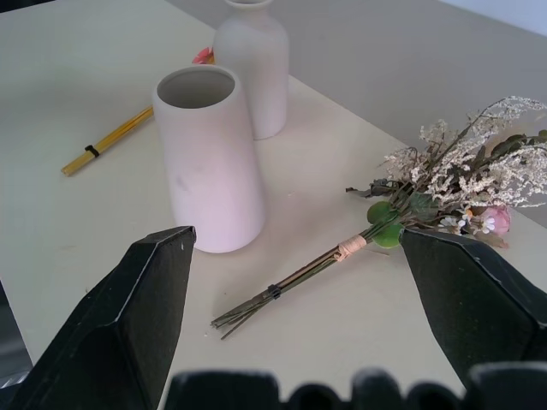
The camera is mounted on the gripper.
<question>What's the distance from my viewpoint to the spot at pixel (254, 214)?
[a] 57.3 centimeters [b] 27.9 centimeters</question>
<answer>b</answer>
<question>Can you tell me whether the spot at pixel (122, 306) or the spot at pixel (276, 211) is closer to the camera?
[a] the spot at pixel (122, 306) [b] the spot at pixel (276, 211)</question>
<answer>a</answer>
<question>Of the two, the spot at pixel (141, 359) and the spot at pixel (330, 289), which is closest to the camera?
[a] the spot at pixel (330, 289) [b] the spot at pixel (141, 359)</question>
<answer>b</answer>
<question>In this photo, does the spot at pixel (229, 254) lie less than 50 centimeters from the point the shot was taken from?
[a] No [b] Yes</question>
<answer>b</answer>
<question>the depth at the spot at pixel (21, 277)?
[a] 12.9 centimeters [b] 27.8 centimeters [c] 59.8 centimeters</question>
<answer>b</answer>
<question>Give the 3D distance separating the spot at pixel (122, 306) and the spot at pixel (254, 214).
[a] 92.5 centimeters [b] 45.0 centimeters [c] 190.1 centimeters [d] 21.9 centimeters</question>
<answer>d</answer>
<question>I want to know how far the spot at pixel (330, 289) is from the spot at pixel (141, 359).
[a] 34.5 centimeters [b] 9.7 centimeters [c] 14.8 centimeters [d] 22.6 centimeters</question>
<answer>d</answer>
